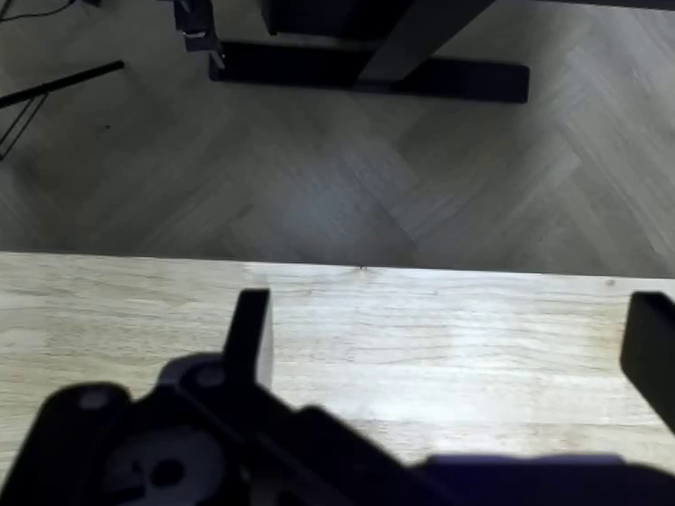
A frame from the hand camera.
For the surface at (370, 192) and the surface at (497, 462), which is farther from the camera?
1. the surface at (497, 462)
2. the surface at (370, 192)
2. the surface at (370, 192)
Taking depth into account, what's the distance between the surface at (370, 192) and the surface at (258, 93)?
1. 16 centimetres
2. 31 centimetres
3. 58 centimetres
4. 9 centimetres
2. 31 centimetres
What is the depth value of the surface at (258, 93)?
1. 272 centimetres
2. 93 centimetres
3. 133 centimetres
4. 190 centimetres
3. 133 centimetres
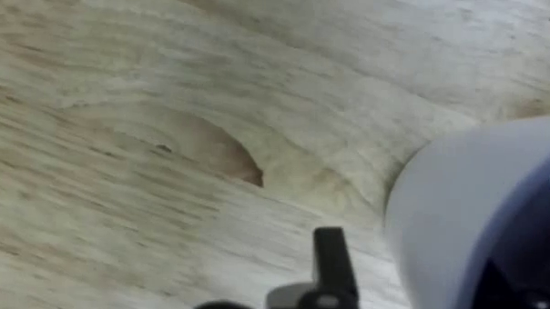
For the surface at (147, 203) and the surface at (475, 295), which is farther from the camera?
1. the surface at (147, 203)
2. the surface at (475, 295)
1. the surface at (147, 203)
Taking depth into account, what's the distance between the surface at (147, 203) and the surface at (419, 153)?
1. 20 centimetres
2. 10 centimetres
2. 10 centimetres
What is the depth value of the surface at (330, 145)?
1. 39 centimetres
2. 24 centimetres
2. 24 centimetres
